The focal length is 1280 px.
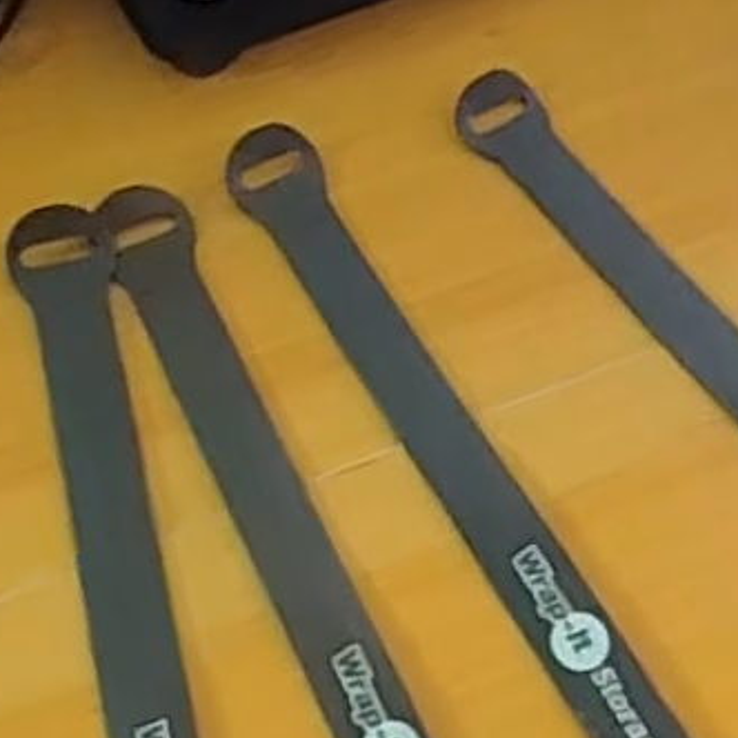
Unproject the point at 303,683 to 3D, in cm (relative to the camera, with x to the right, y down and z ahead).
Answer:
(-1.5, 7.0, 29.3)

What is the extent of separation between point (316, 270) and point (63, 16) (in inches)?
4.48

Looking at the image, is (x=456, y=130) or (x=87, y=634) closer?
(x=87, y=634)

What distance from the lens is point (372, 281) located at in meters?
0.337

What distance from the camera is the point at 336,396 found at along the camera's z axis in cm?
32.3

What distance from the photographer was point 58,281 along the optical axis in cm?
33.0

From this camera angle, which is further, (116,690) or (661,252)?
(661,252)

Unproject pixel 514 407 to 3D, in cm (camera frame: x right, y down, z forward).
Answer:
(3.7, 1.0, 32.3)

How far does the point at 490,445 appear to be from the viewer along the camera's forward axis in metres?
0.318

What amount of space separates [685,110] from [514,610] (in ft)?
0.521

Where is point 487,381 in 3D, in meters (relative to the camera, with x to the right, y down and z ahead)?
(0.030, 0.003, 0.327)

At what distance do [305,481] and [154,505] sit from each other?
0.037 meters

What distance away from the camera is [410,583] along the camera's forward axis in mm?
302

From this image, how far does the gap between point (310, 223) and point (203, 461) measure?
0.072 meters

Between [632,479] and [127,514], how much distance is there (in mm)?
123

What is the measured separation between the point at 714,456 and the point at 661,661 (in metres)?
0.053

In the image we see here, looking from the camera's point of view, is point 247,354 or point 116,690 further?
point 247,354

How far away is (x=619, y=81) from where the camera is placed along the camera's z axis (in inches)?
14.66

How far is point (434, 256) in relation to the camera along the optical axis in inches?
13.42

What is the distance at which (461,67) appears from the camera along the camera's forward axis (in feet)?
1.207

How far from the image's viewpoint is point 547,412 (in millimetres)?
323
